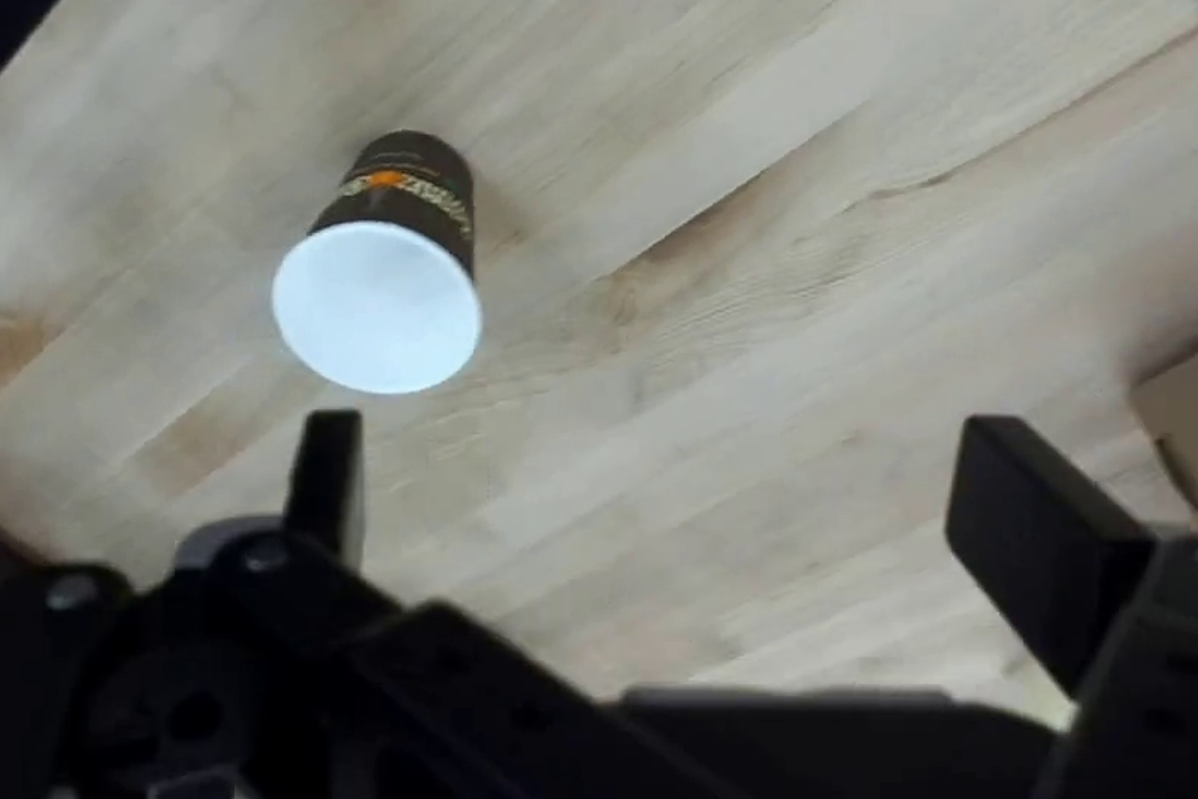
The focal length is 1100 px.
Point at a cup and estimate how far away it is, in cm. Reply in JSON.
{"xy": [372, 290], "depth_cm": 45.1}
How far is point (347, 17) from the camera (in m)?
0.495
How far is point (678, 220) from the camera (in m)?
0.538
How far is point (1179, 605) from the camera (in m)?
0.110
